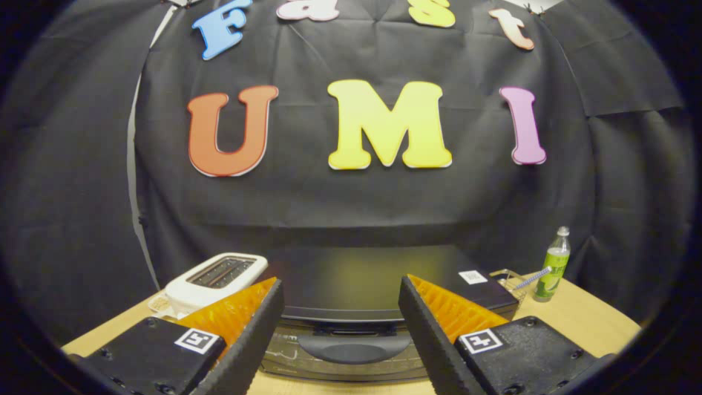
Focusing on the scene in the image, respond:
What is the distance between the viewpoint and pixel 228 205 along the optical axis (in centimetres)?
61.8

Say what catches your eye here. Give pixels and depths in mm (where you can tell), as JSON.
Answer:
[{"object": "door handle", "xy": [346, 346]}, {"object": "toaster oven", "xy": [375, 281], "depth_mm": 296}, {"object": "green bottle", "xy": [553, 273]}, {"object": "white slot toaster", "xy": [216, 281], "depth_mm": 314}]

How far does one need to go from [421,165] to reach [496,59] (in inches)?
22.30

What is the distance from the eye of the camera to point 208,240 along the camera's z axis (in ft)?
2.042

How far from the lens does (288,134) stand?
2.029 ft

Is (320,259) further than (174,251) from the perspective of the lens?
No

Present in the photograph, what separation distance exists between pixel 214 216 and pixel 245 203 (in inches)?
4.68

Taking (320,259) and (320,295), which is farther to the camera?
(320,259)

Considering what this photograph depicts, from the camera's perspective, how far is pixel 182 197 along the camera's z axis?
0.611m

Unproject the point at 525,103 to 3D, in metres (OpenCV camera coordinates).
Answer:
(0.600, -0.355, 0.582)

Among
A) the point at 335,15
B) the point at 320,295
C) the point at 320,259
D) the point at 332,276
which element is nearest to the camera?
the point at 320,295

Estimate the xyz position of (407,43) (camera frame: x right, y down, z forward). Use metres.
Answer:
(0.191, -0.572, 0.605)

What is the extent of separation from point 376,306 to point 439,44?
0.856 metres

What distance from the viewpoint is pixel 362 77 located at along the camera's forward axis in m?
0.621

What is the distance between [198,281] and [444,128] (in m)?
0.718

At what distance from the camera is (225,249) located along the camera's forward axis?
2.050ft

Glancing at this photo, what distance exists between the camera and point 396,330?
0.199m

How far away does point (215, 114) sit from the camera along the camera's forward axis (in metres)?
0.604
